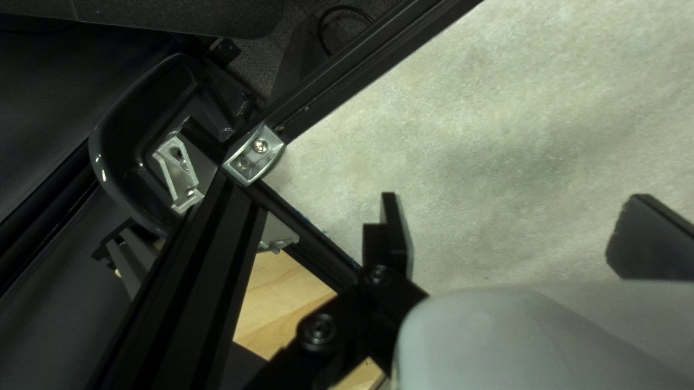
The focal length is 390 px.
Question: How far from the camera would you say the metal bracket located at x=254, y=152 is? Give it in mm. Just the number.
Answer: 226

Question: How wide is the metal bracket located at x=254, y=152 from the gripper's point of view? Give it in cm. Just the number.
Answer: 2.3

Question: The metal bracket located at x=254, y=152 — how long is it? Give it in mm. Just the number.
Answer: 35

